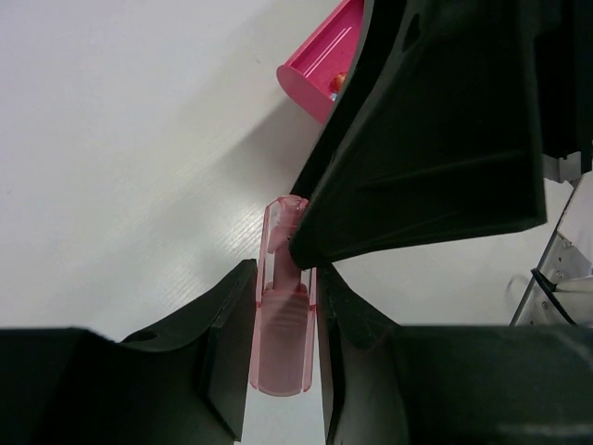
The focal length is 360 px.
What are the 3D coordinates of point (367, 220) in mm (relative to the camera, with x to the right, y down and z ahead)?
(22, -1, 120)

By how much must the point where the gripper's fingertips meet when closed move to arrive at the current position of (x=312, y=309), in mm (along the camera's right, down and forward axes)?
(12, 15, -7)

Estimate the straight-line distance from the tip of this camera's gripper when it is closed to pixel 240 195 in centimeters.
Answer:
26.9

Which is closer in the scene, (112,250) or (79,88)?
(112,250)

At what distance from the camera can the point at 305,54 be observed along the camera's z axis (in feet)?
1.082

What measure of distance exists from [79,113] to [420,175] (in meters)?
0.390

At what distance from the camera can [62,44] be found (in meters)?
0.391

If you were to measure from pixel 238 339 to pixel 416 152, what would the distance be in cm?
7.5

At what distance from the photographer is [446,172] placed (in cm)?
10.9

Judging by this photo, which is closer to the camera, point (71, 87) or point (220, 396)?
point (220, 396)

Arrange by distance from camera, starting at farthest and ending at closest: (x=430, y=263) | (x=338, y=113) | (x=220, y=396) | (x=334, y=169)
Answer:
(x=430, y=263) → (x=338, y=113) → (x=334, y=169) → (x=220, y=396)

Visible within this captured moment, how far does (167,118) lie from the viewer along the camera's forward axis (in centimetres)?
40.5

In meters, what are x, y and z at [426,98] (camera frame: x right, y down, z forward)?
(0.036, -0.035, 0.101)

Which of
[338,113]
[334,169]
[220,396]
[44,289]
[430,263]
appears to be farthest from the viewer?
[430,263]

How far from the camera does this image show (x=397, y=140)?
0.108 m

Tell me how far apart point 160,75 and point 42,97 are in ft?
0.400

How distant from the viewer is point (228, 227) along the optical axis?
39.2cm

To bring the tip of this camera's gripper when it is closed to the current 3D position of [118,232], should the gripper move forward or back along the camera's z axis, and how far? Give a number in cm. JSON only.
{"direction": "forward", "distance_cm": 20.7}

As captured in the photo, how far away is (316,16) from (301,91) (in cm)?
26.7

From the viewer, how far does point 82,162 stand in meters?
0.364

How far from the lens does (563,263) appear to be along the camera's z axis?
0.532 metres

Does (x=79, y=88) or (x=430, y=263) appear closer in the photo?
(x=79, y=88)

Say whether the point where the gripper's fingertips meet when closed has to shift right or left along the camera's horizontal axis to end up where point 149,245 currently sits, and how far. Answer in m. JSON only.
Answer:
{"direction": "left", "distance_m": 0.144}

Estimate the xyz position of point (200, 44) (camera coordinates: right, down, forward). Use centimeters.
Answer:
(-12.3, -22.0, 44.6)

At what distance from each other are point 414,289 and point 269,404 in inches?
8.52

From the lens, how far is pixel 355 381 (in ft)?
0.169

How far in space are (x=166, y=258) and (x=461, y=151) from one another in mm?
320
